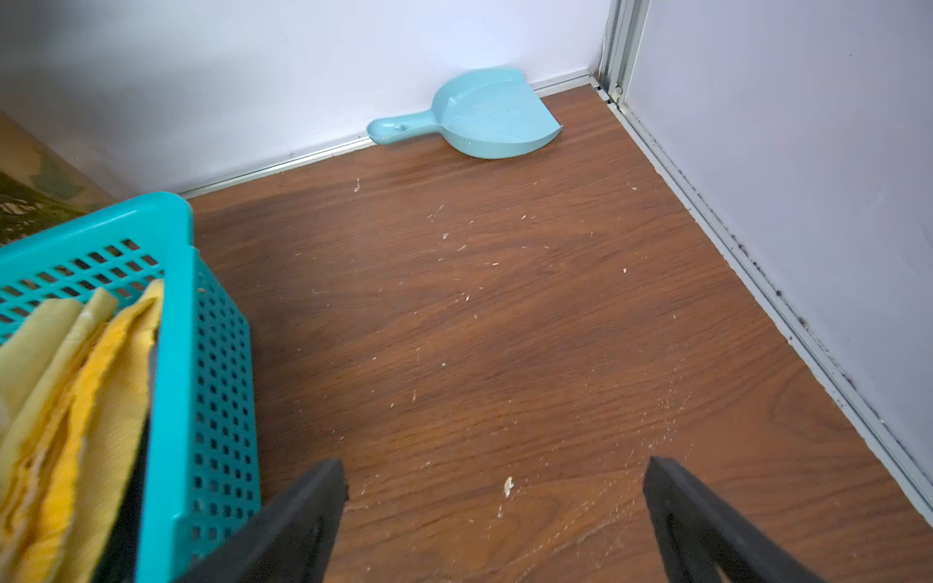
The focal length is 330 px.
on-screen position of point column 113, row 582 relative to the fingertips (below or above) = Below.
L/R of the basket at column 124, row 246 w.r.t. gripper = Left.
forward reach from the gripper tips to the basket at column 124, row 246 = 15 cm.
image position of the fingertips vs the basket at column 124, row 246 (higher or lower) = Lower.
